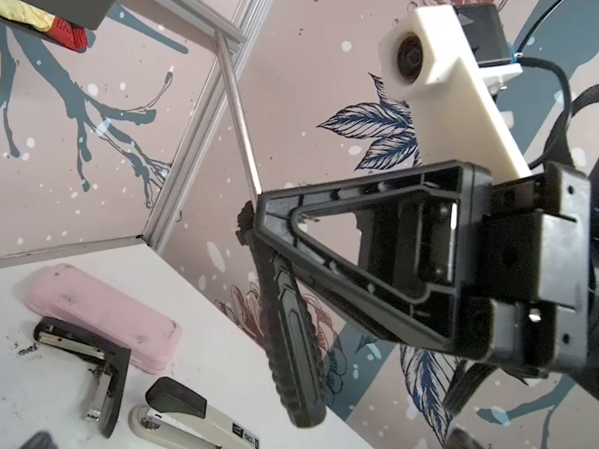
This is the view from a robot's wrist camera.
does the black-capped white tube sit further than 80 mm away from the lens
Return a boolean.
I don't see the black-capped white tube anywhere in the frame.
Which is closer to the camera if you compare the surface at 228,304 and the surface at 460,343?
The surface at 460,343 is nearer.
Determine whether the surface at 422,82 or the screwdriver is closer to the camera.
The screwdriver, by the look of it.
